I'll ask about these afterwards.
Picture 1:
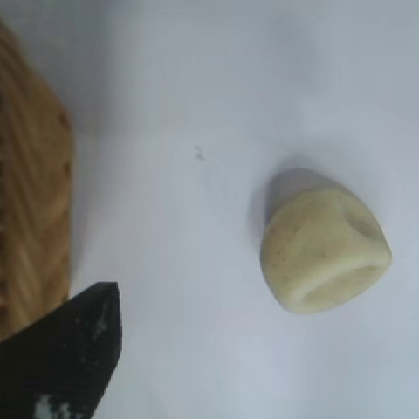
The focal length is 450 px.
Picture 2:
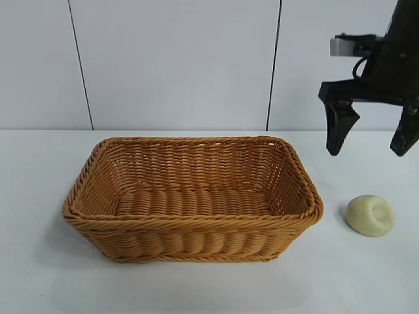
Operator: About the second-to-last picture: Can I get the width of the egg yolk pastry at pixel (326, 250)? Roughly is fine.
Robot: 63 mm
